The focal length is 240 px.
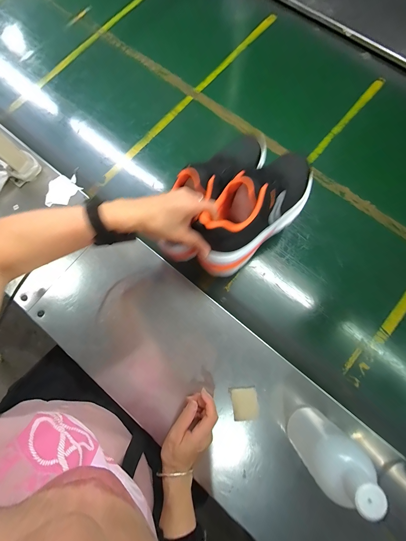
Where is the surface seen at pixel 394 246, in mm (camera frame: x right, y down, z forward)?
(425, -54, 526)

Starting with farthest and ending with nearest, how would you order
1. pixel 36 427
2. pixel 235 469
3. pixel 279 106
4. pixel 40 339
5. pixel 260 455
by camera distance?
pixel 40 339 → pixel 279 106 → pixel 235 469 → pixel 260 455 → pixel 36 427

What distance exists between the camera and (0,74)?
1001 millimetres

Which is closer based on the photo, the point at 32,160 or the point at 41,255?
the point at 41,255

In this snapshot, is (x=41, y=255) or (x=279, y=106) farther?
(x=279, y=106)

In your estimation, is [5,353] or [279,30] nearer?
[279,30]

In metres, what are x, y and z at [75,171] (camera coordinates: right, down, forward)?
(-0.324, -0.253, 0.604)

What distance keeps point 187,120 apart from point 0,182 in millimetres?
470

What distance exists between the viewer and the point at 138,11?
2.407ft

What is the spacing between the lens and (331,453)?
1.057ft

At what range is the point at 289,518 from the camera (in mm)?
438

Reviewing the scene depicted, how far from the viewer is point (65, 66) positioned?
27.10 inches

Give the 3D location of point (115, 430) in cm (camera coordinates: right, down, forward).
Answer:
(-16.3, 30.1, 44.5)

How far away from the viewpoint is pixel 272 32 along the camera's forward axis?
696 millimetres

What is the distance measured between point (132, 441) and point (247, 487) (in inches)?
11.45

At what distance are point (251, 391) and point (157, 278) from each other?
306 mm

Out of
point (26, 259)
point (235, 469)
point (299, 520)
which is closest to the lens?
point (26, 259)

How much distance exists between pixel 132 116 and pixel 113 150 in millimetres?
116

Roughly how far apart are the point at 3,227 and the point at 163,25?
825 millimetres

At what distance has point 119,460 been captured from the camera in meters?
0.40

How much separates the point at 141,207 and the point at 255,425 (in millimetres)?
530

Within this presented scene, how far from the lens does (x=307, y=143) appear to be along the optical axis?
73.5cm

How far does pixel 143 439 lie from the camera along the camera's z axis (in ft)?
1.53
